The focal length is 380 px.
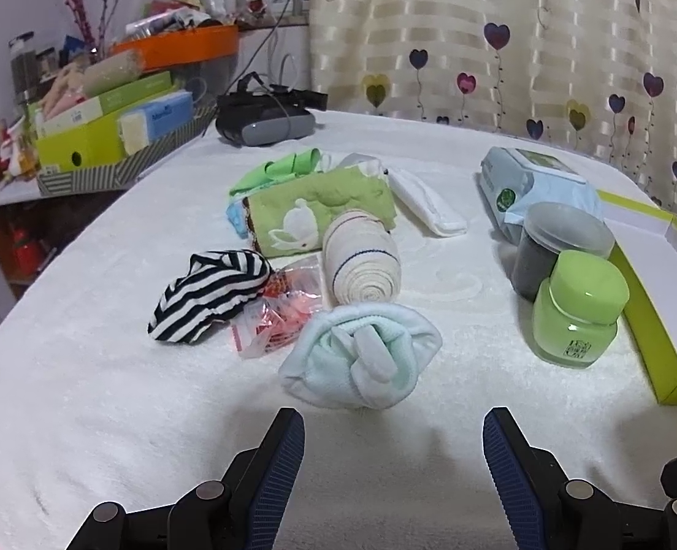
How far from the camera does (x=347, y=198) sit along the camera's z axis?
27.2cm

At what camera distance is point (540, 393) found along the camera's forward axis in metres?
0.187

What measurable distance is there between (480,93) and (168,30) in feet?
2.318

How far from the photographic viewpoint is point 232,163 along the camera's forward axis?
0.470 meters

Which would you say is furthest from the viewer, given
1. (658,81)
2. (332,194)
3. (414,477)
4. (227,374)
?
(658,81)

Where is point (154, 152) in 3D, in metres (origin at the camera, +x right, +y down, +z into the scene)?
(-0.295, -0.198, 0.531)

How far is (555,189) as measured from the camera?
0.914ft

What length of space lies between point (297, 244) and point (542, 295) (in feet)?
0.583

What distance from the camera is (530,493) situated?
66 mm

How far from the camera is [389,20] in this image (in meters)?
0.646

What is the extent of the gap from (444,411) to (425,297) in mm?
93

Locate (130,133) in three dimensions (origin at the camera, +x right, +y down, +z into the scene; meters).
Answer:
(-0.338, -0.232, 0.513)

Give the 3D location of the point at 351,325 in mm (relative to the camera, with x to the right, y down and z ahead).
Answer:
(6, 23, 171)

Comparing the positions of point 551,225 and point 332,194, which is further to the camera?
point 332,194

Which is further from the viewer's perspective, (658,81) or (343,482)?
(658,81)

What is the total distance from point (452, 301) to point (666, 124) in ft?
3.042

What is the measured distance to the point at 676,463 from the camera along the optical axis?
3.42 inches

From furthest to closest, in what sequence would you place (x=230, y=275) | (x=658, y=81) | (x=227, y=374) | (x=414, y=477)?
(x=658, y=81), (x=230, y=275), (x=227, y=374), (x=414, y=477)

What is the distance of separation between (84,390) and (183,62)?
73.8cm

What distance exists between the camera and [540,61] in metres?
0.624

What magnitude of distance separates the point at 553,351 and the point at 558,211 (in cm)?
11.3

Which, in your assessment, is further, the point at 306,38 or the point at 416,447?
the point at 306,38

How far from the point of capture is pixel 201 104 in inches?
30.48
